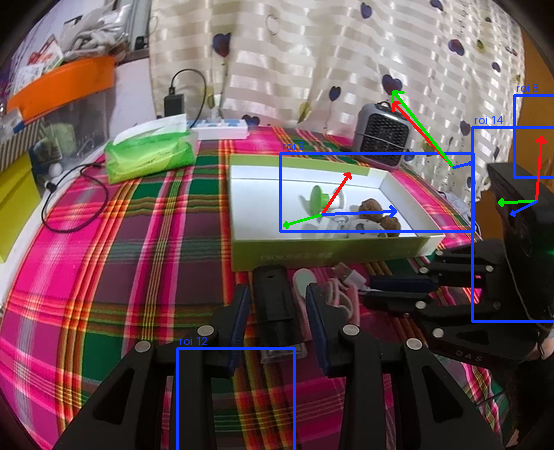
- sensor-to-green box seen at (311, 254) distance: 16 centimetres
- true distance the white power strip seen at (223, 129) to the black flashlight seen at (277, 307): 36 centimetres
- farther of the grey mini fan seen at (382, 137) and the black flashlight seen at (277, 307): the grey mini fan
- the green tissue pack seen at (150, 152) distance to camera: 24 centimetres
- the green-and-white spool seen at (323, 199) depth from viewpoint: 22 centimetres
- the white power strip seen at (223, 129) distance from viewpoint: 37 centimetres
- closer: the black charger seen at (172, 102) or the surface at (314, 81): the black charger seen at (172, 102)
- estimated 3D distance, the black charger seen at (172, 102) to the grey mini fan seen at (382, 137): 42 centimetres
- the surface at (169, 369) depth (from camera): 6 centimetres
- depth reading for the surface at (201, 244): 18 centimetres
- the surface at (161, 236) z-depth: 18 centimetres
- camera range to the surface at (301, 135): 47 centimetres
